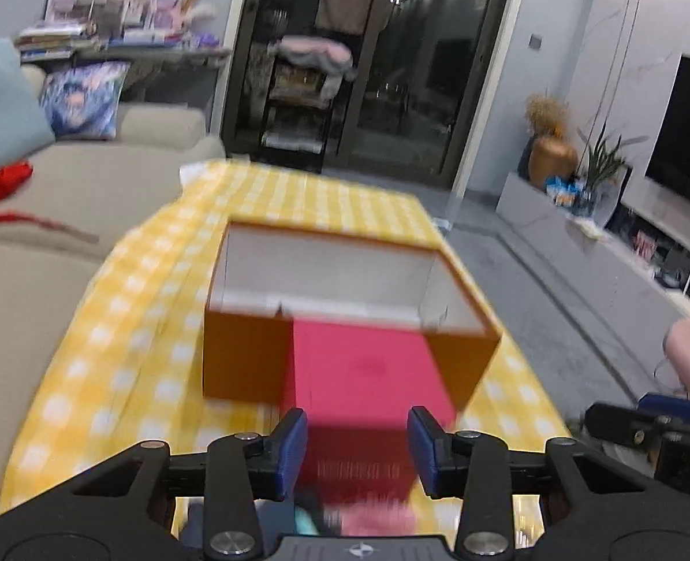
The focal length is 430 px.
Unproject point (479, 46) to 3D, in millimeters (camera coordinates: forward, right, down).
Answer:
(2537, 894, -1618)

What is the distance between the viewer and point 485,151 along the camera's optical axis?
2813 millimetres

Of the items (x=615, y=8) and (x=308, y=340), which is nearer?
(x=308, y=340)

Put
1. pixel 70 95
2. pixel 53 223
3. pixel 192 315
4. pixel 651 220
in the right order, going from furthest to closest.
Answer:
pixel 651 220 > pixel 70 95 > pixel 53 223 > pixel 192 315

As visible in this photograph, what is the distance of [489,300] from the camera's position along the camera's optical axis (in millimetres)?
1648

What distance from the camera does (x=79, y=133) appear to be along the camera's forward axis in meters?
1.132

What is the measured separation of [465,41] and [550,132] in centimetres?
86.4

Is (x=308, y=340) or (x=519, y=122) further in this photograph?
(x=519, y=122)

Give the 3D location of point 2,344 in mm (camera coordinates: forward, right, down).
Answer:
(397, -419, 67)

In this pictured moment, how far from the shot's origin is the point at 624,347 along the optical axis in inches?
60.36

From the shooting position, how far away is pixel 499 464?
0.276 ft

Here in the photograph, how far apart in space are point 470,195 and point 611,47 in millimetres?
1477

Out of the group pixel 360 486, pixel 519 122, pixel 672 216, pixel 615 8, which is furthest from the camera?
pixel 519 122

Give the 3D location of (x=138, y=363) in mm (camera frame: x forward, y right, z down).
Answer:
(428, -227, 87)

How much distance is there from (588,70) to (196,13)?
2446 millimetres

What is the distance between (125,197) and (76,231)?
0.644 ft

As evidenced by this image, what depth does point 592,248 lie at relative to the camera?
1.843m

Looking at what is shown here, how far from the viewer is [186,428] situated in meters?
0.373

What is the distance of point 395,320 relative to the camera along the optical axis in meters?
0.608

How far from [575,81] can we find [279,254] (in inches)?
107.03

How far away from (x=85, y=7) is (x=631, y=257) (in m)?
2.738

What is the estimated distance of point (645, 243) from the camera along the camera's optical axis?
1750mm

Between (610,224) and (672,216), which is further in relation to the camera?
(610,224)
